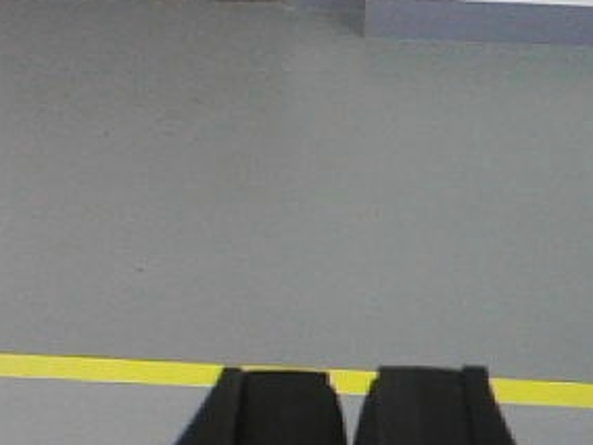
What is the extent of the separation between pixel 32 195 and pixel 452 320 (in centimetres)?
84.2

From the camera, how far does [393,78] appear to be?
95.89 inches

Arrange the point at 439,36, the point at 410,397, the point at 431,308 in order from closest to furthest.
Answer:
1. the point at 410,397
2. the point at 431,308
3. the point at 439,36

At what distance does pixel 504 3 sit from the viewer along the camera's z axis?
8.509 ft

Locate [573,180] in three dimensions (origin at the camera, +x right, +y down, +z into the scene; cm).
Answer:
(54.1, -8.1, 199.4)

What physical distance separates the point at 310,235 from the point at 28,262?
18.83 inches

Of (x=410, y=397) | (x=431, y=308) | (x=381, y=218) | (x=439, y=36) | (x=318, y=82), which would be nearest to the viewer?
(x=410, y=397)

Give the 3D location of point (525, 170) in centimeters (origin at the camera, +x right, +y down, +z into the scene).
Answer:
(45.4, -10.3, 203.0)

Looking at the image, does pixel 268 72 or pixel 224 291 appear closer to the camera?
pixel 224 291

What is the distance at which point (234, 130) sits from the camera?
2.19m

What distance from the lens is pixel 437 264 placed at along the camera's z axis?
1.75 metres

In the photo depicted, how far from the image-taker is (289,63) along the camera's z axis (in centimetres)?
251.7

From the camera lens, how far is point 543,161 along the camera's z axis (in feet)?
6.78

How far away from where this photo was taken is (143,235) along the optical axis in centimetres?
184.1

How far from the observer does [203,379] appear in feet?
4.78

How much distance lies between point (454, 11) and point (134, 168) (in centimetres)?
101.4

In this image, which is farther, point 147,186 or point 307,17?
point 307,17

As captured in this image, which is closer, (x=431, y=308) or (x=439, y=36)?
(x=431, y=308)

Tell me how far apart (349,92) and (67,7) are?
0.94 m

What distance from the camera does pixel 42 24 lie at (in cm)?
276.0

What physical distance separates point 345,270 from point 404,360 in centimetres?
31.1

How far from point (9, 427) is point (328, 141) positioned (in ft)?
3.15

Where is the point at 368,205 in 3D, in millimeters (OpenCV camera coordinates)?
(134, -31, 1921)
